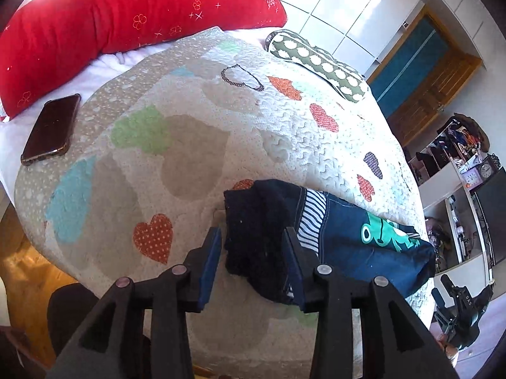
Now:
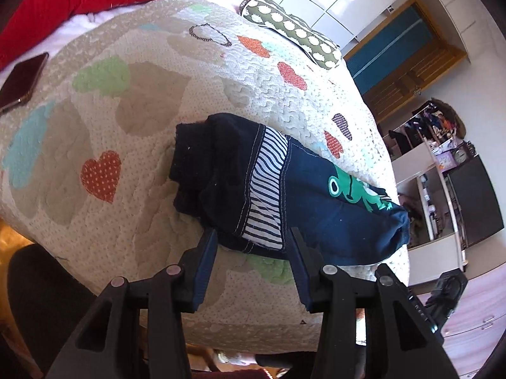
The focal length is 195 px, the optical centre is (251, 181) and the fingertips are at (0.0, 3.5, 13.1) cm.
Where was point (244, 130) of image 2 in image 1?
[288, 197]
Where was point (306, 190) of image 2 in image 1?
[341, 244]
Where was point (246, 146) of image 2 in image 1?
[290, 213]
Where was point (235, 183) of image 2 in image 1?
[280, 249]
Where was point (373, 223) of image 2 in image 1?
[401, 263]
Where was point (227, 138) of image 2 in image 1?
[274, 207]
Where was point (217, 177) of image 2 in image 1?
[267, 247]
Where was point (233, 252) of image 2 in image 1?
[276, 304]
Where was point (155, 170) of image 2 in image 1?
[205, 234]
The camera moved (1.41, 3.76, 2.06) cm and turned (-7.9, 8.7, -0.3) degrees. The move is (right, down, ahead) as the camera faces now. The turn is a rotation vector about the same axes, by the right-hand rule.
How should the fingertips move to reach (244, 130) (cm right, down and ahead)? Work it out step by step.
Match in image 1: (288, 197)
Lens distortion: small
Without the rotation = (288, 197) rotated by (7.9, -8.7, 0.3) degrees = (258, 170)
Disparity in y = 170 - 130 = 40 px
Pixels from centre = 170 - 181 = -11 px
Depth = (focal length * move down - pixels from centre * move ahead) / disparity = (195 * 3.76 - (-11) * 2.06) / 40 = (733.2 - (-22.66)) / 40 = 755.86 / 40 = 18.9 cm
Right of the camera = (x - centre x) * depth / focal length = (244 - 251) * 18.9 / 195 = -0.7 cm
Down from the camera = (y - centre y) * depth / focal length = (130 - 181) * 18.9 / 195 = -4.9 cm
From the fingertips = (right, down, depth) - fingertips = (-0.7, -4.9, 18.9) - (0.0, 3.5, 13.1) = (-0.7, -8.4, 5.8) cm
Is that point where the fingertips would close? no
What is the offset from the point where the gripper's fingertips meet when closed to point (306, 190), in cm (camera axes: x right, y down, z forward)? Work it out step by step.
Match in image 1: (341, 244)
Lens distortion: too large to triangulate
Estimated depth: about 22.7 cm
Right of the camera = (x - centre x) * depth / focal length = (306 - 251) * 22.7 / 195 = 6.4 cm
Down from the camera = (y - centre y) * depth / focal length = (190 - 181) * 22.7 / 195 = 1.0 cm
From the fingertips = (right, down, depth) - fingertips = (6.4, 1.0, 22.7) - (0.0, 3.5, 13.1) = (6.4, -2.5, 9.6) cm
Is that point where the fingertips would close? no
